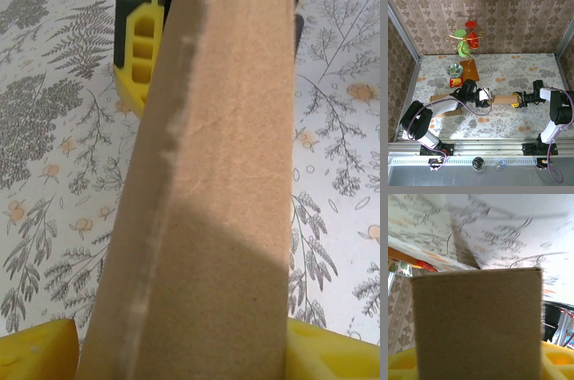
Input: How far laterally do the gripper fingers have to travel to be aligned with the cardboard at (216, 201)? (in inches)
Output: 0.4 inches right
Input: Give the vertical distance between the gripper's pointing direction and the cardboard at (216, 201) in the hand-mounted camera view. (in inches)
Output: 1.5 inches up
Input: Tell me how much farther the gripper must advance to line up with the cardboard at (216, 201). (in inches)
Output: 0.2 inches
